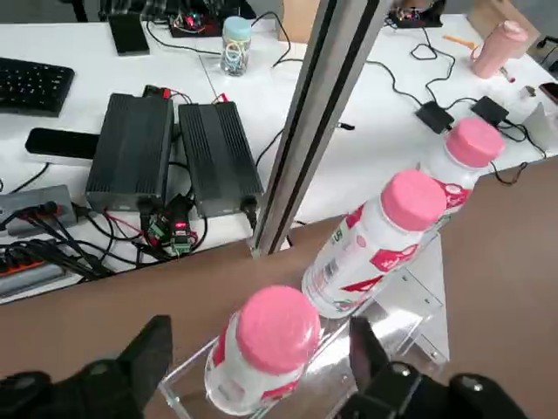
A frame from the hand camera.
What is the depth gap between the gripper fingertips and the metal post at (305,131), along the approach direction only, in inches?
8.4 in
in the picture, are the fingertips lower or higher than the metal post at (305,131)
lower
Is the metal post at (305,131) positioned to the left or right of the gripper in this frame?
right
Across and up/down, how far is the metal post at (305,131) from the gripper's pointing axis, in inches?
right: 1.2 in, up: 4.4 in
